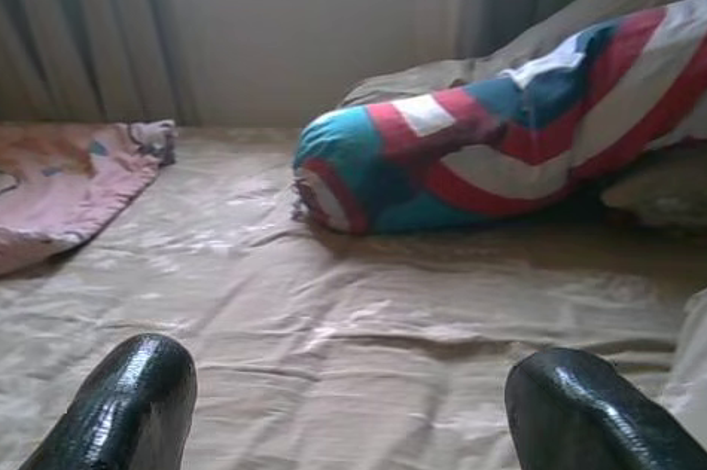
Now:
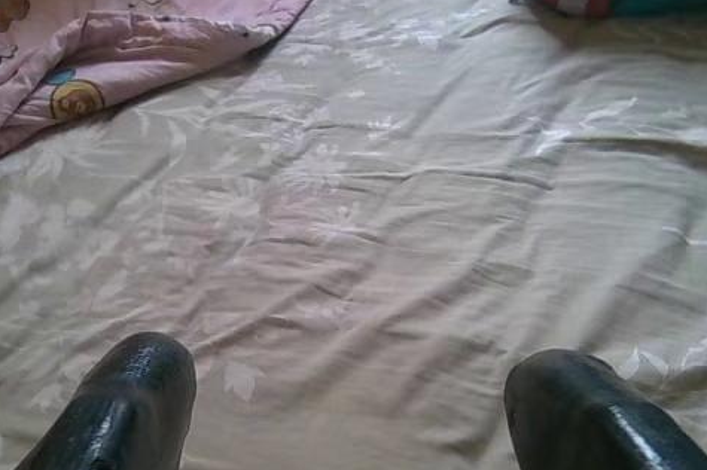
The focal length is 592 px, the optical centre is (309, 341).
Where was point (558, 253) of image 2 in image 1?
[320, 443]
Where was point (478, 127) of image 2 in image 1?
[257, 326]
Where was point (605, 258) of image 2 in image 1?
[360, 445]
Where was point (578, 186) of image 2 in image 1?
[341, 379]
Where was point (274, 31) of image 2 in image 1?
[78, 239]
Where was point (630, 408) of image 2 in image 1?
on the gripper
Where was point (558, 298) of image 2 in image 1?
out of view
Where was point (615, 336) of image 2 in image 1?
out of view
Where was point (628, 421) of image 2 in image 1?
on the gripper
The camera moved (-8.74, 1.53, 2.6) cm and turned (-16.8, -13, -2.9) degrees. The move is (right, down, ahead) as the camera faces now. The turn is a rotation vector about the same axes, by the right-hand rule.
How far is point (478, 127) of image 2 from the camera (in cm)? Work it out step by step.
Same point in image 1: (257, 326)
Lens distortion: small
Without the rotation = (257, 326) rotated by (16.8, 13, 2.9) degrees = (399, 145)
Parallax in x = 399 - 478 = -79 px
Pixels from centre = 399 - 309 = 90 px
Depth = (focal length * move right - pixels from centre * move ahead) / parallax = (592 * (-8.74) - 90 * 2.6) / (-79) = (-5174.08 - 234) / (-79) = -5408.08 / (-79) = 68.5 cm
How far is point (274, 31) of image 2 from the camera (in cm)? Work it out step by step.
Same point in image 1: (78, 239)
Lens distortion: small
Without the rotation = (78, 239) rotated by (16.8, 13, 2.9) degrees = (218, 48)
Parallax in x = 218 - 274 = -56 px
Pixels from centre = 218 - 309 = -91 px
Depth = (focal length * move right - pixels from centre * move ahead) / parallax = (592 * (-8.74) - (-91) * 2.6) / (-56) = (-5174.08 - (-236.6)) / (-56) = -4937.48 / (-56) = 88.2 cm
